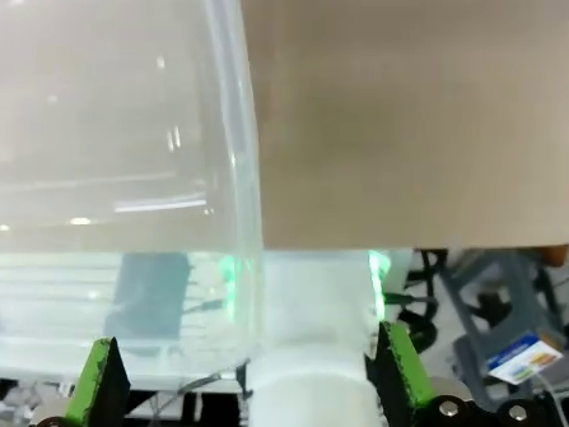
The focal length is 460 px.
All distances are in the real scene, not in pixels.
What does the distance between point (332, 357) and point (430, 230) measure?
132 millimetres

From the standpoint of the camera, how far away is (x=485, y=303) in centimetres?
153.1

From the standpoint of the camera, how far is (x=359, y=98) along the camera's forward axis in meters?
0.236

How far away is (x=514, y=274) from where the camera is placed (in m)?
1.451

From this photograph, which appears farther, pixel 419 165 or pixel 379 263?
pixel 379 263

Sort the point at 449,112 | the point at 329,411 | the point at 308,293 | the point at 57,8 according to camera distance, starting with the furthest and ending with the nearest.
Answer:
the point at 308,293
the point at 329,411
the point at 449,112
the point at 57,8

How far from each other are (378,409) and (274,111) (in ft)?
0.812

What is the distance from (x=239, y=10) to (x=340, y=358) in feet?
0.882

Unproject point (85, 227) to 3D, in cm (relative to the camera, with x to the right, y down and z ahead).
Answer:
(-13.1, 0.9, 28.7)

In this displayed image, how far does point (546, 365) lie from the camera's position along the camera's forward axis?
4.304 feet

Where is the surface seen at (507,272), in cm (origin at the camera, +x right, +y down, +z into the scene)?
(78.2, 19.5, 148.9)

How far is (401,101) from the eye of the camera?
23.7 centimetres

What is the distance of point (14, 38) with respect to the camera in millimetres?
200

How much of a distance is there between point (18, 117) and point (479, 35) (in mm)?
254

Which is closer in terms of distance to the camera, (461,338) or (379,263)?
(379,263)

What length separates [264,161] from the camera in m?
0.260

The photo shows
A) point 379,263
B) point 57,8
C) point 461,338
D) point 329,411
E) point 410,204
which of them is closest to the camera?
point 57,8

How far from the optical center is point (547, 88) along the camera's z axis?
0.230 meters

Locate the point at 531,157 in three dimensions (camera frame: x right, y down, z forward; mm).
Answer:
(155, -36, 261)

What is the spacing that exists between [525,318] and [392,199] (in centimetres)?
127.9

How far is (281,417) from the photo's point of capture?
0.326 m

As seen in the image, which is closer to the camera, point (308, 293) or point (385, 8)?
point (385, 8)

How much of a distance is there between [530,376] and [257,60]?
1.539 meters
